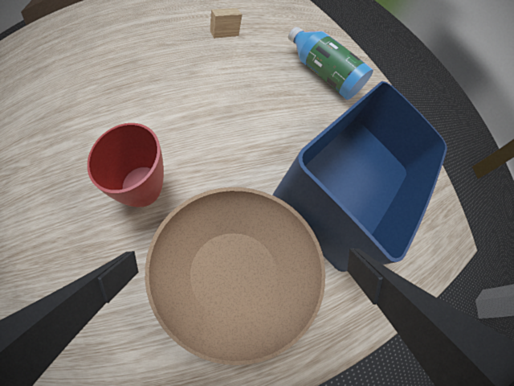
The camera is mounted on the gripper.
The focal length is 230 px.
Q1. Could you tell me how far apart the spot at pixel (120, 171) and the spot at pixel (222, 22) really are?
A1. 31 centimetres

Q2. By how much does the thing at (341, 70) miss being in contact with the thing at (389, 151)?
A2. 3 centimetres

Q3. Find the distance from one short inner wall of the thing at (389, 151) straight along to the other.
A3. 20 centimetres

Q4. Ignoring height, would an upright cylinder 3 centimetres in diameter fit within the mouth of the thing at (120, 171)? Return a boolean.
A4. True

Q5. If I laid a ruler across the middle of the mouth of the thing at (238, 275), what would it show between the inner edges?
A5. 15 centimetres

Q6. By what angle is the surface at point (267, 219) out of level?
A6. 48°

